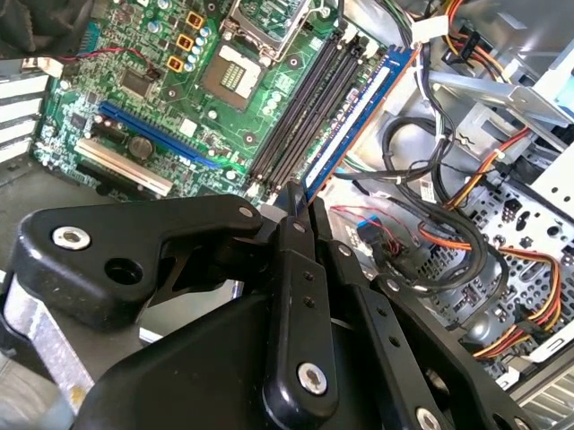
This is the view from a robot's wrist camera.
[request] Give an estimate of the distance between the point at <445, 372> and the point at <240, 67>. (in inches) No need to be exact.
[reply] 11 inches
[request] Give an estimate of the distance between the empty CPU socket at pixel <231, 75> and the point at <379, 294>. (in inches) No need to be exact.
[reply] 10 inches
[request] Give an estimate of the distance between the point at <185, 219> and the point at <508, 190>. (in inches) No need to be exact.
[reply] 13 inches
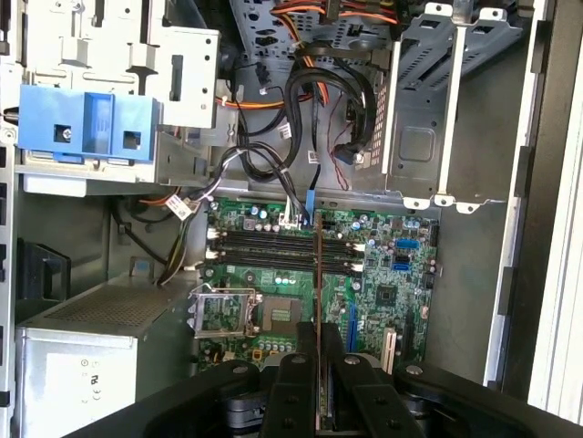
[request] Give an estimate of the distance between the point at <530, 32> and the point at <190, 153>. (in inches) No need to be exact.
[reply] 10 inches
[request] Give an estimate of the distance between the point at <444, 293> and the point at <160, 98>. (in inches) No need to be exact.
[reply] 12 inches
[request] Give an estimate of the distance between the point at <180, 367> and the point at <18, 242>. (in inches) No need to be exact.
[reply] 7 inches
